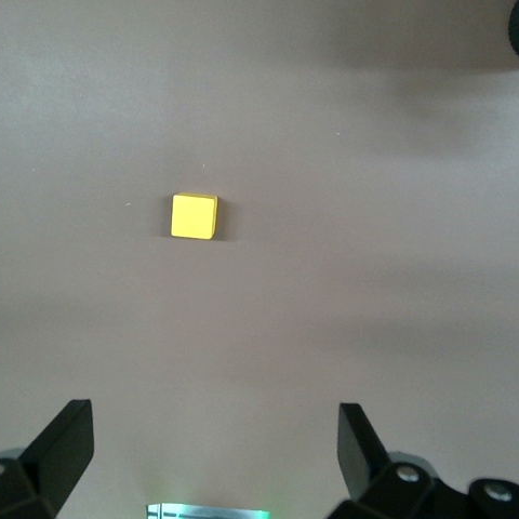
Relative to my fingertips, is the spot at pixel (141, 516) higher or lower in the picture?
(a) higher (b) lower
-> (b)
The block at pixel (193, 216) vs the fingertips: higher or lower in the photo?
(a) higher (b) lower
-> (a)
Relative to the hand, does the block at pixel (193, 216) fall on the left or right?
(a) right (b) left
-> (b)
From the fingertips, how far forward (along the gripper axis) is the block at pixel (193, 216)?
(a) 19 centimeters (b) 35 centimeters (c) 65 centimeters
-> (b)
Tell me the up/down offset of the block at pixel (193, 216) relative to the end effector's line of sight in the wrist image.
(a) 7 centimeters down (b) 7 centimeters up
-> (b)
